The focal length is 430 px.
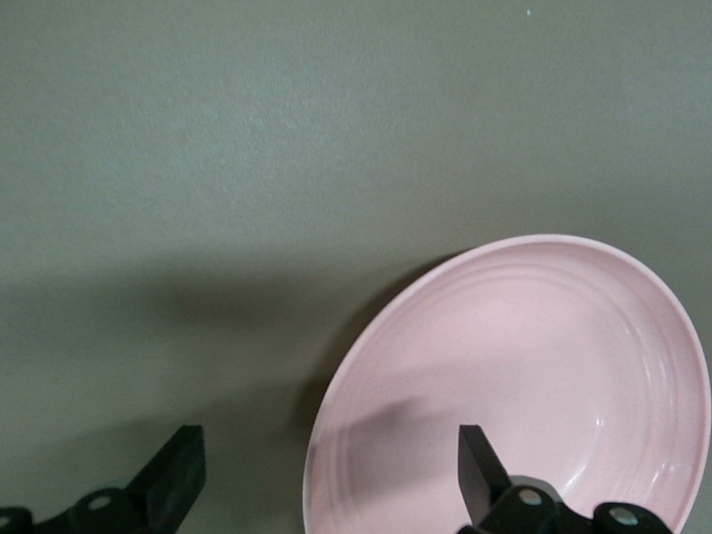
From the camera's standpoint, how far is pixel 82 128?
0.148 meters

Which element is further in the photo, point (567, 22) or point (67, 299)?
point (567, 22)

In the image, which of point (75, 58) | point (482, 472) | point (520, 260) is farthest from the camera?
point (520, 260)

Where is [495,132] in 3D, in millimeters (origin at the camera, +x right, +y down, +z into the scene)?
(59, -61, 187)

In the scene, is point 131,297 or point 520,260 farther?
point 520,260

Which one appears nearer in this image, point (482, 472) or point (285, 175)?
point (482, 472)

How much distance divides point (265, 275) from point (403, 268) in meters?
0.057

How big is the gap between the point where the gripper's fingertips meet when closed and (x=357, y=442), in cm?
2.7

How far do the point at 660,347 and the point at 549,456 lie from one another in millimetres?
75

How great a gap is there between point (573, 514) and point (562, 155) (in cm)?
15.2

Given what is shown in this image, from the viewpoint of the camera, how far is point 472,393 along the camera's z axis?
0.196 m

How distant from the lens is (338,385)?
0.157m

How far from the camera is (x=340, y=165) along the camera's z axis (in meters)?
0.172

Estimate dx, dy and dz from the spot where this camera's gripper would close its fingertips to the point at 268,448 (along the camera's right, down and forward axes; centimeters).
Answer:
(-2.7, 1.1, 1.4)

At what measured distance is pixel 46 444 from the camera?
0.156 meters

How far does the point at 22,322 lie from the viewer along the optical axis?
5.91 inches

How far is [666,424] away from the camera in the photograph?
0.212 m

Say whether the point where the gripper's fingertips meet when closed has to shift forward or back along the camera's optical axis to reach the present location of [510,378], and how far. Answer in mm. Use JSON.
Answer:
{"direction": "forward", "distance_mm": 36}

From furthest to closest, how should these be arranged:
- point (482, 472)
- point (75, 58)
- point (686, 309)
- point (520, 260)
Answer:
point (686, 309)
point (520, 260)
point (75, 58)
point (482, 472)

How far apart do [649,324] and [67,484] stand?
0.254m

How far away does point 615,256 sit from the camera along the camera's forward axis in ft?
0.591

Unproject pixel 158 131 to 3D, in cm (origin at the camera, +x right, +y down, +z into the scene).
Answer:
(-7.2, -5.0, 15.4)

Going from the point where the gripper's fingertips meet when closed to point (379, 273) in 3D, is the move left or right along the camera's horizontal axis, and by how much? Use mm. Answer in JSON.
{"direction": "right", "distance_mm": 19}

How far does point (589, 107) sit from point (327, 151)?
0.411 ft

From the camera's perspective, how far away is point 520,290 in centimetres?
19.4

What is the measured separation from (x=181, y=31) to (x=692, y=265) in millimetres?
263

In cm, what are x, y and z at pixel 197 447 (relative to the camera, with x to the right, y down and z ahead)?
(-5.5, 5.9, 14.4)
